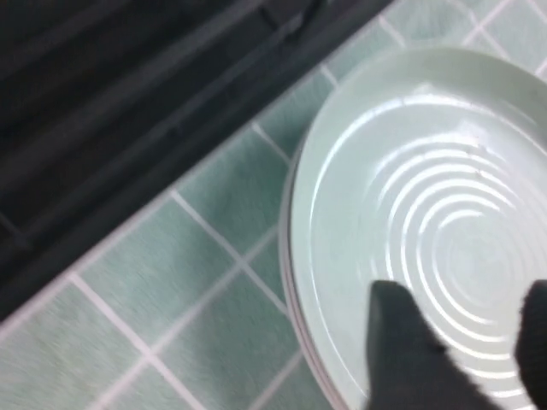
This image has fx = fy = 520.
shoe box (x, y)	Not in this picture.
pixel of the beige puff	Not in the image.
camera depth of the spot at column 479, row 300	8.5 inches.
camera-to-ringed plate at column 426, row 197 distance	8.8 inches.
